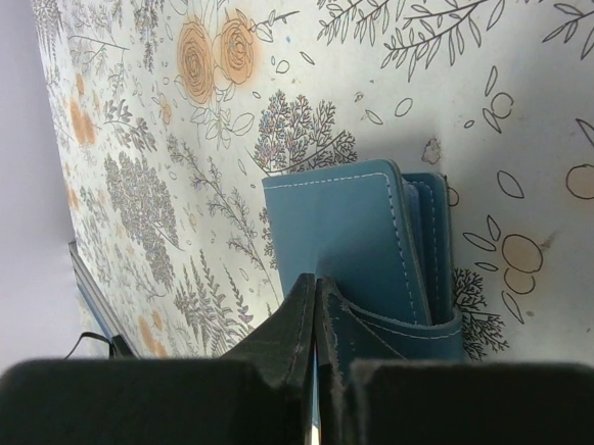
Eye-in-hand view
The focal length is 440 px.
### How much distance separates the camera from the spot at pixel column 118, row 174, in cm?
37.4

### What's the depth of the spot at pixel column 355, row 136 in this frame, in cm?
14.7

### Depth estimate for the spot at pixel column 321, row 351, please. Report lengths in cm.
8.5

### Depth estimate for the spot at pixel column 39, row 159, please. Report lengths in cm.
59.1

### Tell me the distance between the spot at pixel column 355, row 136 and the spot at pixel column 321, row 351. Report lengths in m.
0.084

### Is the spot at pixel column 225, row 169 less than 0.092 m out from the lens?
No.

